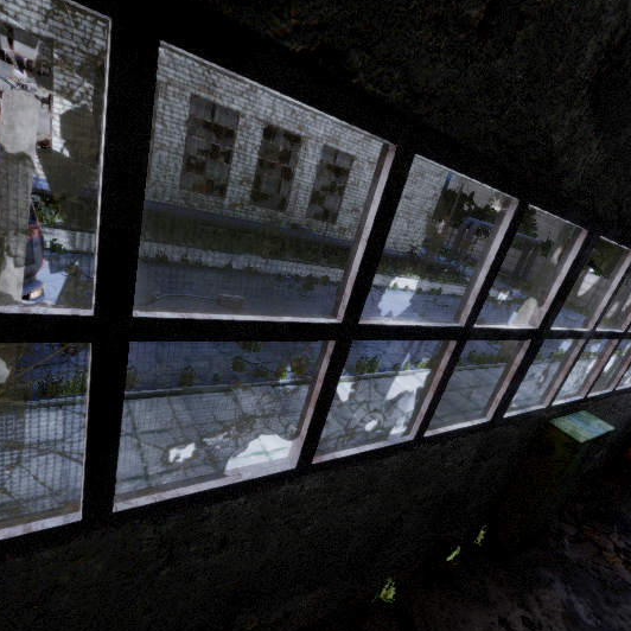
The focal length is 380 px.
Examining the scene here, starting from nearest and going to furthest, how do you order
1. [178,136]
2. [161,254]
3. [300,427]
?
[300,427] → [161,254] → [178,136]

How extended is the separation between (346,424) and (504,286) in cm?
3665

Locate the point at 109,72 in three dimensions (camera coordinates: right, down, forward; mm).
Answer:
(-686, -810, 1359)

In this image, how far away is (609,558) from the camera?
6322 mm

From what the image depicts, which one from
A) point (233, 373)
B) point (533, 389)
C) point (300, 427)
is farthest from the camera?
point (533, 389)

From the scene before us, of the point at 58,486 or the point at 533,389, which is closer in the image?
the point at 58,486

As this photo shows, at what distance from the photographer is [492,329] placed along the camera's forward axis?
11.1 feet

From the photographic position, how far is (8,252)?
596 centimetres

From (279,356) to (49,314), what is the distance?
30.0 feet

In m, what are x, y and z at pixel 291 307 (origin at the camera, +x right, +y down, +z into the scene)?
(-0.90, -0.26, 14.70)

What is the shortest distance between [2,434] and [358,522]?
18.2ft

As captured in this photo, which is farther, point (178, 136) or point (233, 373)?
point (178, 136)

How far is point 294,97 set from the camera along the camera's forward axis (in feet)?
5.54

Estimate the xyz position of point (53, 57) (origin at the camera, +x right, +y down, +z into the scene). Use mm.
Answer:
(-12010, -11849, 18890)

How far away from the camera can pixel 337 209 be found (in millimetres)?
30219

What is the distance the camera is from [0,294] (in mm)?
6118

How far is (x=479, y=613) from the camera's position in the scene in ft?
15.9

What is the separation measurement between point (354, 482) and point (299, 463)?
2.36ft

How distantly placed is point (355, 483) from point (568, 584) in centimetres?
525

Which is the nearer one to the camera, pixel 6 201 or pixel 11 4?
pixel 6 201

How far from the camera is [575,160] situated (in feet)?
9.39

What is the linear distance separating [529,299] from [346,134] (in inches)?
741

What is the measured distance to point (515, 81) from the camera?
2.22 meters
